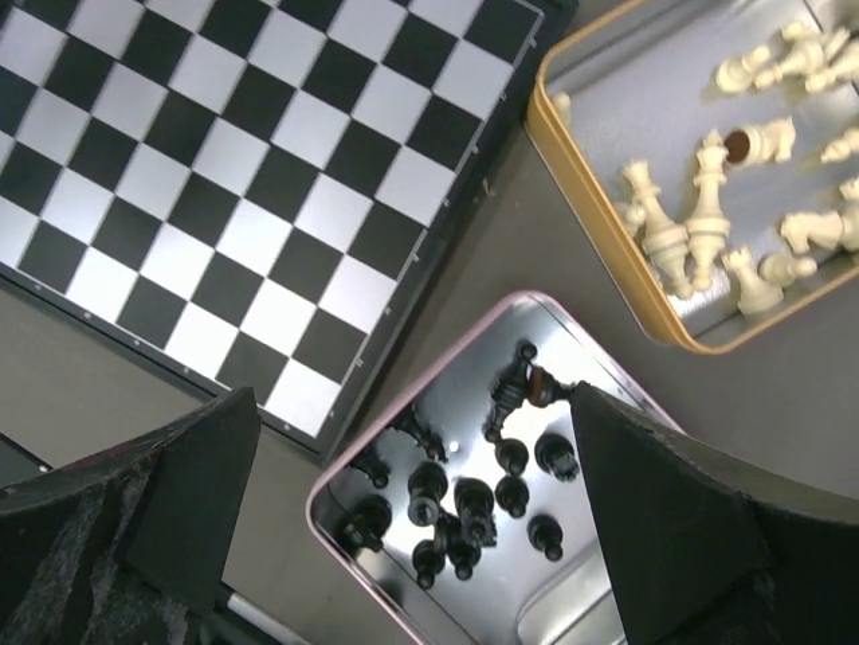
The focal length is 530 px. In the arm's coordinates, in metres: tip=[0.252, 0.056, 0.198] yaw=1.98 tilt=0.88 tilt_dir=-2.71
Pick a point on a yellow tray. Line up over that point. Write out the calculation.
Yellow tray: pixel (646, 27)
Spot straight below the gripper: (425, 365)
Gap right in the picture ≈ 0.130 m
Gap up in the picture ≈ 0.201 m
Picture right, in the arm's axes = (cos(yaw), sin(yaw)) = (cos(1.98), sin(1.98)) = (-0.398, 0.917)
Picture up, in the arm's axes = (-sin(yaw), cos(yaw)) = (-0.917, -0.398)
Move = gap right × picture right + gap up × picture up = 0.130 × (-0.398, 0.917) + 0.201 × (-0.917, -0.398) = (-0.236, 0.039) m
Goal = tip + move = (0.252, 0.056) + (-0.236, 0.039) = (0.016, 0.095) m
Distance to move = √((-0.236)² + 0.039²) = 0.239 m
Already lined up (within 0.02 m)? 0.239 ≥ 0.02, so no
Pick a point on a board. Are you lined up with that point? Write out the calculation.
Board: pixel (236, 175)
Spot straight below the gripper: (425, 365)
Gap right in the picture ≈ -0.114 m
Gap up in the picture ≈ 0.112 m
Picture right, in the arm's axes = (cos(yaw), sin(yaw)) = (cos(1.98), sin(1.98)) = (-0.398, 0.917)
Picture up, in the arm's axes = (-sin(yaw), cos(yaw)) = (-0.917, -0.398)
Move = gap right × picture right + gap up × picture up = -0.114 × (-0.398, 0.917) + 0.112 × (-0.917, -0.398) = (-0.057, -0.149) m
Goal = tip + move = (0.252, 0.056) + (-0.057, -0.149) = (0.195, -0.093) m
Distance to move = √((-0.057)² + (-0.149)²) = 0.160 m
Lined up (within 0.02 m)? 0.160 ≥ 0.02, so no
